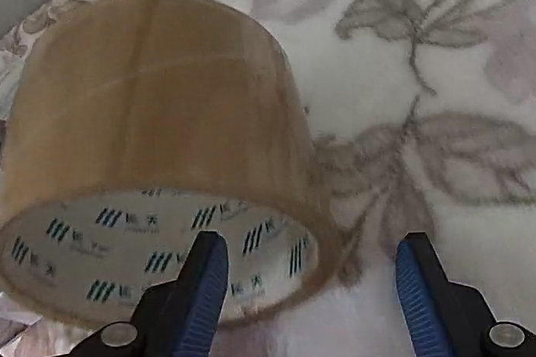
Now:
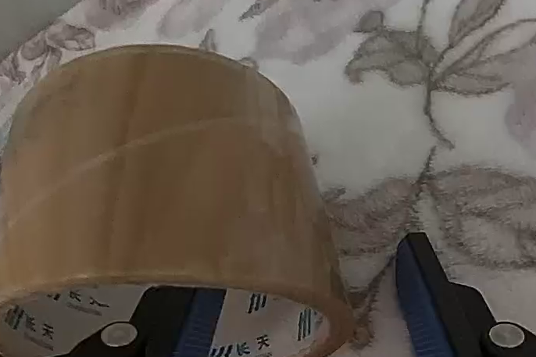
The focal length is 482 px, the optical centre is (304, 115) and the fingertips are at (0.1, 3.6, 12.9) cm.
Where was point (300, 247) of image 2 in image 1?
[293, 172]
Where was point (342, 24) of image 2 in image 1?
out of view
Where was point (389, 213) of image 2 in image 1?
[376, 157]
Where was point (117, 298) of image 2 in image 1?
[119, 246]
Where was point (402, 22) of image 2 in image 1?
out of view
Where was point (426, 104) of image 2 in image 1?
[410, 56]
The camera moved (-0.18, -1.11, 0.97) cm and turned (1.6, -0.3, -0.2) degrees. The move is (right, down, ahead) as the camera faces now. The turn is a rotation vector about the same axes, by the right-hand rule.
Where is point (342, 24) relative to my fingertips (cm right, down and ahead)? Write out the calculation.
In image 1: out of view, so can't triangulate
Estimated depth: about 18.0 cm
Right of the camera = (x - centre x) * depth / focal length = (342 - 304) * 18.0 / 482 = 1.4 cm
Down from the camera = (y - centre y) * depth / focal length = (24 - 115) * 18.0 / 482 = -3.4 cm
From the fingertips = (right, down, depth) - fingertips = (1.4, -3.4, 18.0) - (0.1, 3.6, 12.9) = (1.3, -7.0, 5.1) cm
Between the fingers? no
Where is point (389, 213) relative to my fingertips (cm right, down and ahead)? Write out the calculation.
In image 1: (376, 157)
Lens distortion: small
Without the rotation = (376, 157) rotated by (-1.6, 0.3, 0.2) degrees = (379, 171)
Shift in y = 171 - 213 = -42 px
Pixels from centre = 171 - 115 = 56 px
Depth = (focal length * move down - pixels from centre * move ahead) / shift = (482 * (-1.11) - 56 * 0.97) / (-42) = (-535.02 - 54.32) / (-42) = -589.34 / (-42) = 14.0 cm
Right of the camera = (x - centre x) * depth / focal length = (389 - 304) * 14.0 / 482 = 2.5 cm
Down from the camera = (y - centre y) * depth / focal length = (213 - 115) * 14.0 / 482 = 2.8 cm
From the fingertips = (right, down, depth) - fingertips = (2.5, 2.8, 14.0) - (0.1, 3.6, 12.9) = (2.4, -0.8, 1.1) cm
Between the fingers? maybe
